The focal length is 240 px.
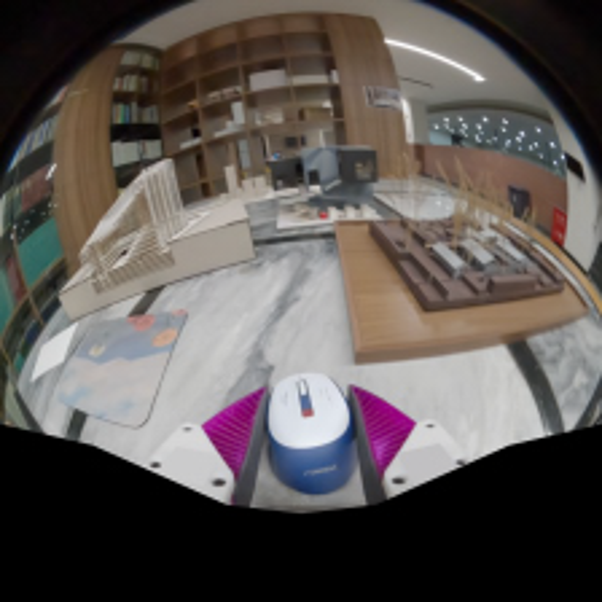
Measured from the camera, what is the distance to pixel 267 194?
1152 millimetres

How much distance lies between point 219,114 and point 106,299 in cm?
306.1

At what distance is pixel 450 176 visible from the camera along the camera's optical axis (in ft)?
15.706

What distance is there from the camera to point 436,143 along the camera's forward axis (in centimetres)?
475.7

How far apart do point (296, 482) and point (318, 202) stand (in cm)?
64.0

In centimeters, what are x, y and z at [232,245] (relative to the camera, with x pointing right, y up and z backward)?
(-13.4, 10.6, -43.8)

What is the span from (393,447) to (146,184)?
505mm

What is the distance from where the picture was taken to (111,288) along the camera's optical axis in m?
0.389

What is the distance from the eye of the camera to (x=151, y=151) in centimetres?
181.3

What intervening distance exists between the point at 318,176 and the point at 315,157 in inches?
2.21

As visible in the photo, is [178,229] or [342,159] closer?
[178,229]

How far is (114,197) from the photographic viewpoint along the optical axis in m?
1.375

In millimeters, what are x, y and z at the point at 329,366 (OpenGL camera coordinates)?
(28, -68, -232)

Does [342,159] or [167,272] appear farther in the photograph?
[342,159]

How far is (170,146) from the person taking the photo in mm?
2161

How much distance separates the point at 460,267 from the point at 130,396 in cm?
47.3

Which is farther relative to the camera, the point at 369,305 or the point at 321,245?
the point at 321,245

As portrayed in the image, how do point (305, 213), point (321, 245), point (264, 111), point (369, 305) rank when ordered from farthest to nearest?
1. point (264, 111)
2. point (305, 213)
3. point (321, 245)
4. point (369, 305)

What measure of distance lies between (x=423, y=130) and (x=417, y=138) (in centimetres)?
36.4

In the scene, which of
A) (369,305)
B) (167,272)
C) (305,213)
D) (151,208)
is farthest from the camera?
(305,213)

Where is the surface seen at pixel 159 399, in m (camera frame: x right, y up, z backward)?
(-0.156, -0.109, -0.208)

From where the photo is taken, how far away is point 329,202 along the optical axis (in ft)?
2.027

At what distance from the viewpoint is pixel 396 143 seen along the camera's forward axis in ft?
6.820
